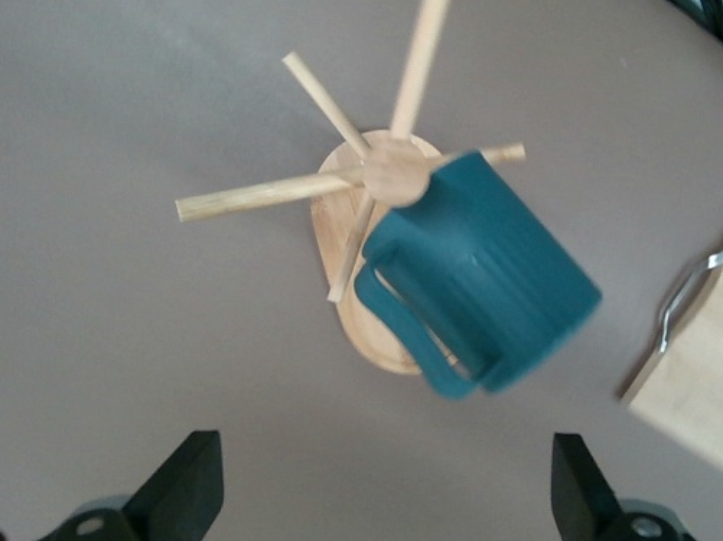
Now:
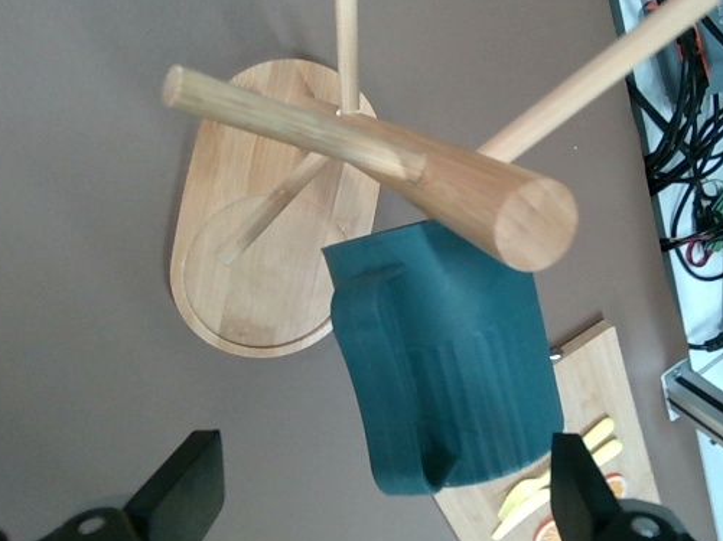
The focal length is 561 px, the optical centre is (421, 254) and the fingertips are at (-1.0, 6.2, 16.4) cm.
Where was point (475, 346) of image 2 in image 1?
[469, 269]
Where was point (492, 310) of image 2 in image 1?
[471, 238]
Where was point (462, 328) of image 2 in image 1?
[454, 261]
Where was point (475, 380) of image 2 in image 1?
[485, 295]
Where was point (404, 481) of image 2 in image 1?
[451, 387]
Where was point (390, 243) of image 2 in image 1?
[382, 231]
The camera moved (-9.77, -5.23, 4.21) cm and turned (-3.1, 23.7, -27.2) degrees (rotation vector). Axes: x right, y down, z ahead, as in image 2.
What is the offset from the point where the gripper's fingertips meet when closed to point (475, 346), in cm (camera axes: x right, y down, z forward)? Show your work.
Same point in image 1: (469, 269)
Lens distortion: small
Corrected for the turn = (469, 269) rotated by (3.1, -23.7, 27.2) degrees = (233, 204)
Parallax in x = 233 - 475 = -242 px
Pixels from centre = 233 - 421 = -188 px
Depth = (focal length * move right - pixels from centre * move ahead) / parallax = (561 * (-9.77) - (-188) * 4.21) / (-242) = (-5480.97 - (-791.48)) / (-242) = -4689.49 / (-242) = 19.4 cm
Right of the camera = (x - centre x) * depth / focal length = (475 - 421) * 19.4 / 561 = 1.9 cm
Down from the camera = (y - centre y) * depth / focal length = (346 - 254) * 19.4 / 561 = 3.2 cm
From the fingertips = (right, down, depth) - fingertips = (1.9, 3.2, 19.4) - (-1.0, 6.2, 16.4) = (2.9, -3.0, 3.0) cm
Between the fingers? no
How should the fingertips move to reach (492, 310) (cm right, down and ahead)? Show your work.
Same point in image 1: (471, 238)
Lens distortion: small
Corrected for the turn = (471, 238) rotated by (3.1, -23.7, 27.2) degrees = (251, 176)
Parallax in x = 251 - 492 = -241 px
Pixels from centre = 251 - 421 = -170 px
Depth = (focal length * move right - pixels from centre * move ahead) / parallax = (561 * (-9.77) - (-170) * 4.21) / (-241) = (-5480.97 - (-715.7)) / (-241) = -4765.27 / (-241) = 19.8 cm
Right of the camera = (x - centre x) * depth / focal length = (492 - 421) * 19.8 / 561 = 2.5 cm
Down from the camera = (y - centre y) * depth / focal length = (310 - 254) * 19.8 / 561 = 2.0 cm
From the fingertips = (right, down, depth) - fingertips = (2.5, 2.0, 19.8) - (-1.0, 6.2, 16.4) = (3.5, -4.2, 3.4) cm
Between the fingers? no
